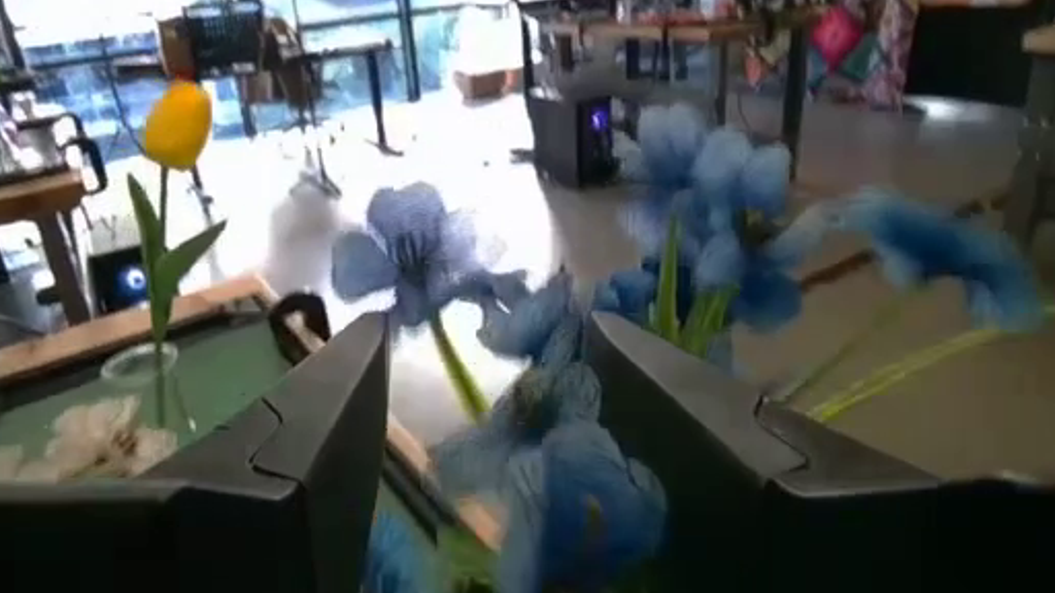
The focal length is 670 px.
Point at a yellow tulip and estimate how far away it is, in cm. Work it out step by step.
Pixel: (180, 124)
Endpoints: (163, 166), (195, 86)
Size in pixels = √((195 − 163)² + (166 − 86)²) = 86 px
Actual size ≈ 4.5 cm
Distance = focal length × actual size / size in pixels = 670 × 4.5 / 86 = 35.1 cm
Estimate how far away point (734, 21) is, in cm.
310.0
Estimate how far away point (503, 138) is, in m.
4.752
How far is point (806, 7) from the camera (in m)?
3.270
